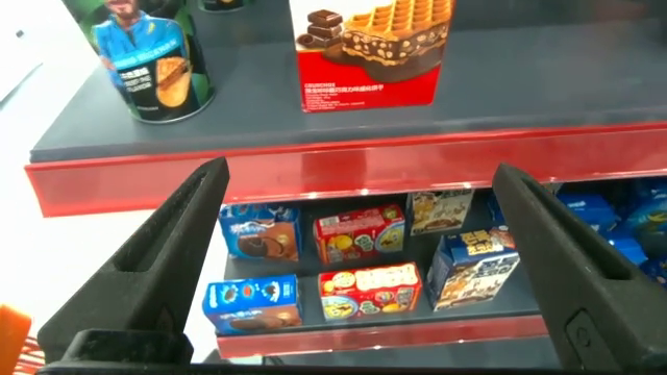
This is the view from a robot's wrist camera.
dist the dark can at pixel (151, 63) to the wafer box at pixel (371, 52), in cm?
14.0 centimetres
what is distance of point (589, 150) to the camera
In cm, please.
23.7 centimetres
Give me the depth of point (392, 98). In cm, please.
24.1 centimetres
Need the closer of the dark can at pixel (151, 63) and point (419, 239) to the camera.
the dark can at pixel (151, 63)
